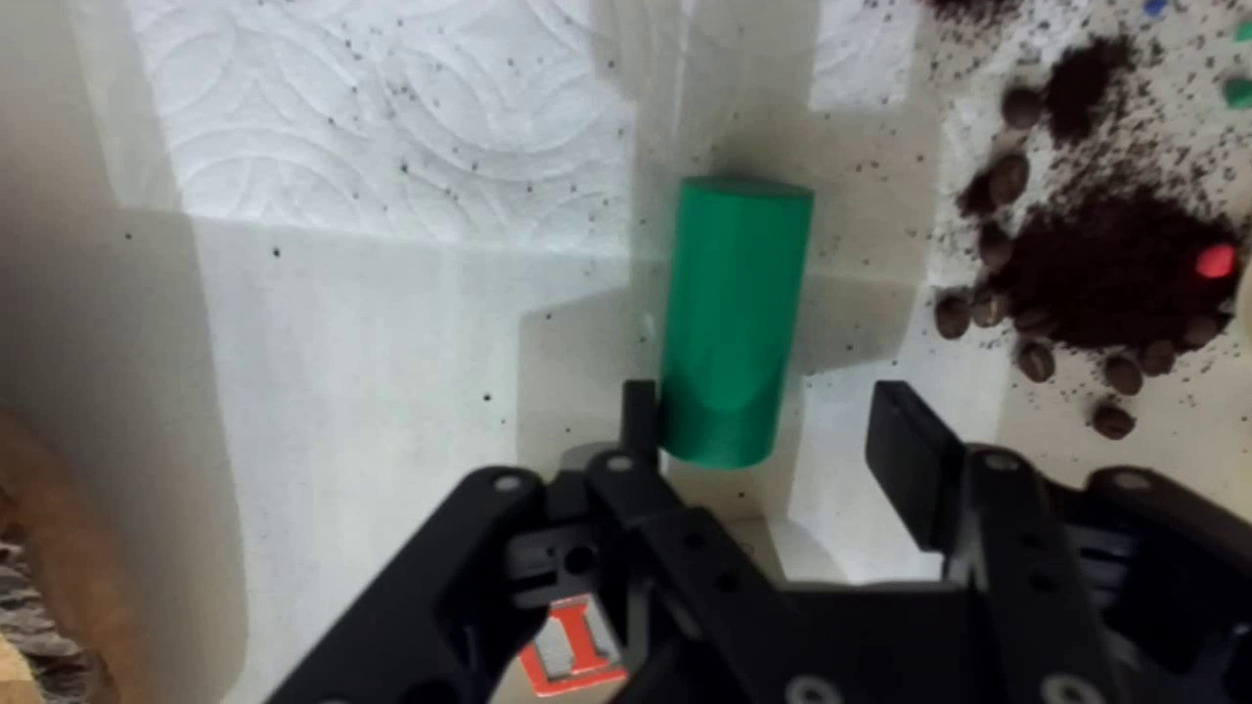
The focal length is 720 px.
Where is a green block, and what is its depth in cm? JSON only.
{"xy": [737, 313], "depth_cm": 14.3}
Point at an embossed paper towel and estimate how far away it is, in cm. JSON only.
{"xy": [390, 167], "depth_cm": 16.0}
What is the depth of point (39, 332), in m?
0.172
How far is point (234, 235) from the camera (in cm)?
16.4
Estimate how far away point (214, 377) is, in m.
0.177
